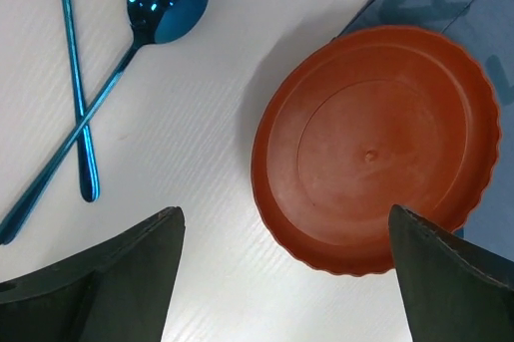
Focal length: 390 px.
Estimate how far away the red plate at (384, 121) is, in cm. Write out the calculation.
Actual size ≈ 17.2 cm
Edge pixels: (261, 215), (487, 79)
Size in the image = √((487 − 261)² + (215 − 79)²) = 264 px
Distance = focal length × actual size ÷ size in the image = 390 × 17.2 ÷ 264 = 25.4 cm
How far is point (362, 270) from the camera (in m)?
0.289
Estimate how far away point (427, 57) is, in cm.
24.7
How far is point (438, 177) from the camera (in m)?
0.286
